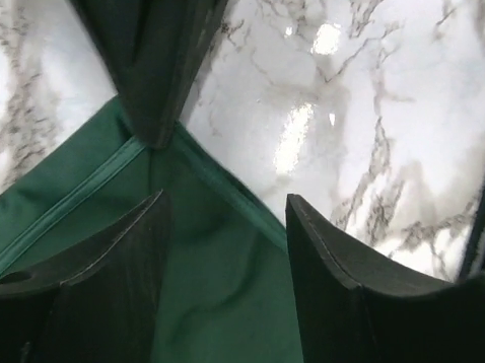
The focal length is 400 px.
Is the gripper more to the left than the napkin at x=209, y=312 is?
No.

